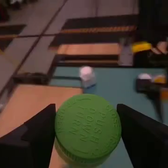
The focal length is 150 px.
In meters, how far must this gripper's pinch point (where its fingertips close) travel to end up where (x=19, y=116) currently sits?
0.299

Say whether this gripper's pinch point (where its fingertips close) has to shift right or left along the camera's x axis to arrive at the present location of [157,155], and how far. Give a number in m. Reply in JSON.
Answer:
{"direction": "right", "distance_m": 0.028}

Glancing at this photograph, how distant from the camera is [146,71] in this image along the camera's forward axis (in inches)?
22.75

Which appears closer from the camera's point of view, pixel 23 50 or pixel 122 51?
pixel 122 51

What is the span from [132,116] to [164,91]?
0.264 meters

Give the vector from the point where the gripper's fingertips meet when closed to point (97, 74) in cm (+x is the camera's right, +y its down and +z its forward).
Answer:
(4.9, -5.6, 49.9)

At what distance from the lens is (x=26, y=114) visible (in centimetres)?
35.7

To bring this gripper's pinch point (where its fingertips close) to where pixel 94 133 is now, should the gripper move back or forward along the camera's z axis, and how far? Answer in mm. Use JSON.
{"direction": "back", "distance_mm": 21}

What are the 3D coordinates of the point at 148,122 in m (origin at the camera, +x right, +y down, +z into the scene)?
(0.032, 0.019, 0.078)

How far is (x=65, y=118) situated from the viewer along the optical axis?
91mm

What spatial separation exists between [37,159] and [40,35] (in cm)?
296.4

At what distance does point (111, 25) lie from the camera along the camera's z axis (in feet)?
8.053

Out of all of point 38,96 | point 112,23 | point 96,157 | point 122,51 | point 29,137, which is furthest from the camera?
point 112,23

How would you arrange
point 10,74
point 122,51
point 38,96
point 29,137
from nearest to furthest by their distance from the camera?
point 29,137 → point 38,96 → point 122,51 → point 10,74

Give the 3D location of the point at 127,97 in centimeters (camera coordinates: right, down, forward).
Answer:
(14.4, 4.5, 51.9)

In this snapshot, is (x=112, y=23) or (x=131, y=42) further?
(x=112, y=23)

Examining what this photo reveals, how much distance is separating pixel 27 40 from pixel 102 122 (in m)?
2.977

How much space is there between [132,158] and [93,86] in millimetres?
483

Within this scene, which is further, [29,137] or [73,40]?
[73,40]

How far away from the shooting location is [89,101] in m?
0.098

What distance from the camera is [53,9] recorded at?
3.474m

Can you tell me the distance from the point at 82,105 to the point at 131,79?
0.504 metres

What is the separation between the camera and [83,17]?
9.376 feet

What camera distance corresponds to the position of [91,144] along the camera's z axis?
0.281ft

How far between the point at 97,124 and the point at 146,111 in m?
0.429

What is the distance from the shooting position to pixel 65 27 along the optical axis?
8.928ft

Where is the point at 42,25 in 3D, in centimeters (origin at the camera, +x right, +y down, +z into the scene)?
(-84.5, -120.3, 303.0)
